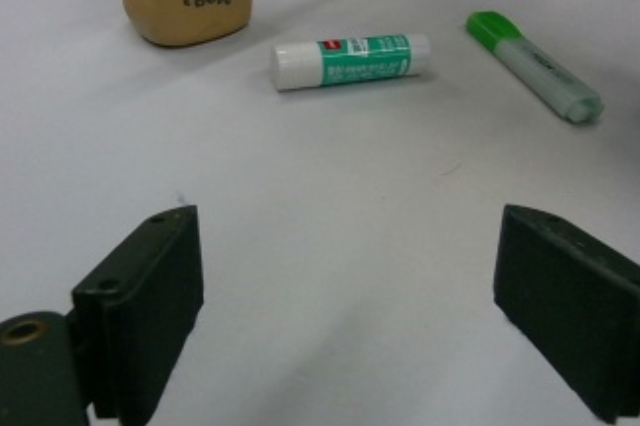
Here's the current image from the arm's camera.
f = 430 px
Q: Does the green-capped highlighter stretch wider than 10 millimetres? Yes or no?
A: yes
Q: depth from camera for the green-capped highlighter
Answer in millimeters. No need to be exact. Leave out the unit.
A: 274
